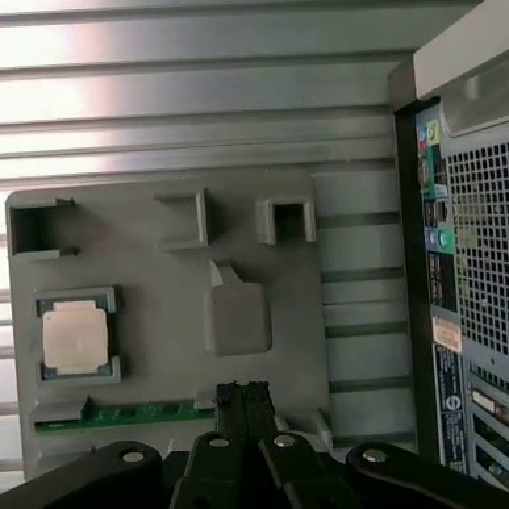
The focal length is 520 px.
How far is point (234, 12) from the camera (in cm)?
38.0
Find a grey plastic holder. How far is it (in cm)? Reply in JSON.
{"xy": [174, 259], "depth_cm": 36.8}
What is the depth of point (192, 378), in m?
0.365
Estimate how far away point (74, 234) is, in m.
0.367
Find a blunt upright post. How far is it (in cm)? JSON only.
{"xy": [238, 318], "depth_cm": 22.9}
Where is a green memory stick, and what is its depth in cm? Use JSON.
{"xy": [140, 412], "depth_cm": 35.0}
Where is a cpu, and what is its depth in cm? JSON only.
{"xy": [78, 338], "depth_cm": 34.9}
